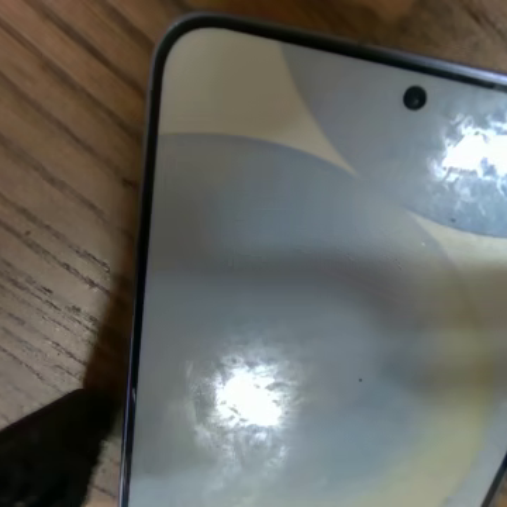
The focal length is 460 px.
end effector tip to the phone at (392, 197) distance	4.9 centimeters
